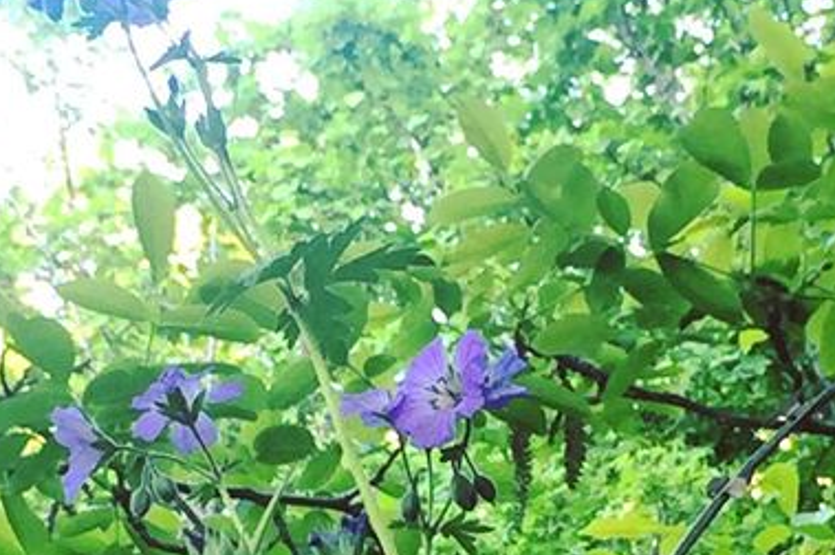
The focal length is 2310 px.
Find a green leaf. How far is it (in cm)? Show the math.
Location: (155, 219)
Edges: (148, 172), (161, 278)
Size in pixels = √((161 - 148)² + (278 - 172)²) = 107 px
Real size ≈ 3.8 cm
Distance = focal length × real size / size in pixels = 2310 × 3.8 / 107 = 82.0 cm
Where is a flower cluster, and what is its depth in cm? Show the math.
Location: (153, 419)
Edges: (69, 452), (241, 386)
Size in pixels = √((241 - 69)² + (452 - 386)²) = 184 px
Real size ≈ 6.3 cm
Distance = focal length × real size / size in pixels = 2310 × 6.3 / 184 = 79.1 cm
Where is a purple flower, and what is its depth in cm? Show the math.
Location: (441, 390)
Edges: (351, 415), (523, 360)
Size in pixels = √((523 - 351)² + (415 - 360)²) = 181 px
Real size ≈ 6.3 cm
Distance = focal length × real size / size in pixels = 2310 × 6.3 / 181 = 80.4 cm
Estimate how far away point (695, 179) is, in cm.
82.3
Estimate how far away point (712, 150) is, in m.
0.813
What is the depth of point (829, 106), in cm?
86.0
